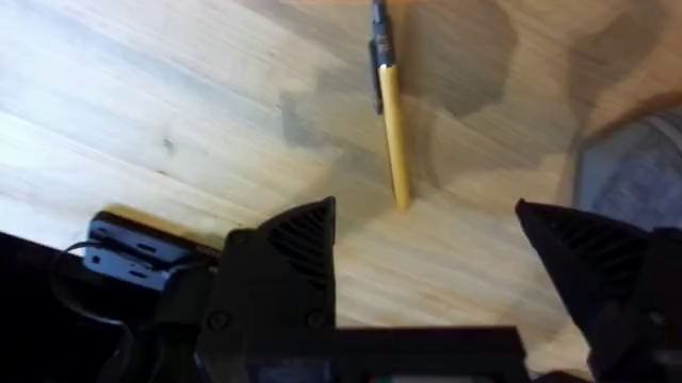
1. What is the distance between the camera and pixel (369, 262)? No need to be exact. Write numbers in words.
thirty-three centimetres
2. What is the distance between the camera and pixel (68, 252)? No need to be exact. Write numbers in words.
thirty-three centimetres
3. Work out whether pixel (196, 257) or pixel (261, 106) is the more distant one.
pixel (196, 257)
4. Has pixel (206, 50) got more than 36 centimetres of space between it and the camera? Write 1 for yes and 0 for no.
0
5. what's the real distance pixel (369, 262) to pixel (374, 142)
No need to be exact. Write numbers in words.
twelve centimetres
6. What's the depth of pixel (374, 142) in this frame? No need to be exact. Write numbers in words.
twenty-six centimetres
